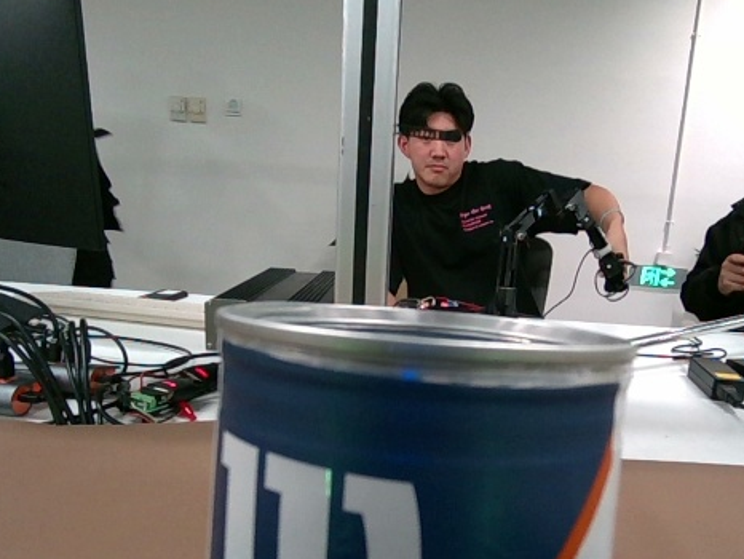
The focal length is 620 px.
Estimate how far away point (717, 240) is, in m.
1.562
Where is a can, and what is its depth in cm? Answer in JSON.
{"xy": [419, 467], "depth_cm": 8.6}
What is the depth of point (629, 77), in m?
2.980
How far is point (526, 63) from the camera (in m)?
2.979
